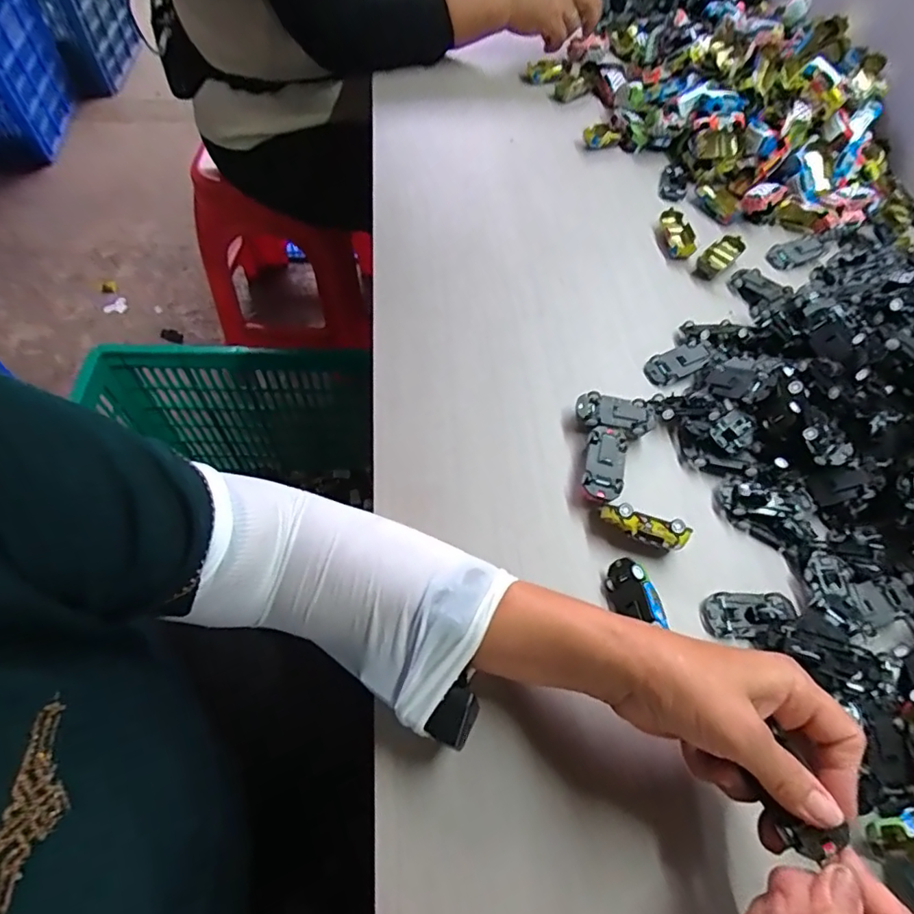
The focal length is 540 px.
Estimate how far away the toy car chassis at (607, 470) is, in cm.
41.9
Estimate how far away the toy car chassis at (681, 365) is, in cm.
48.7
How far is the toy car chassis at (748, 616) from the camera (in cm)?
37.4
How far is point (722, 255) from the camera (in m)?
0.560
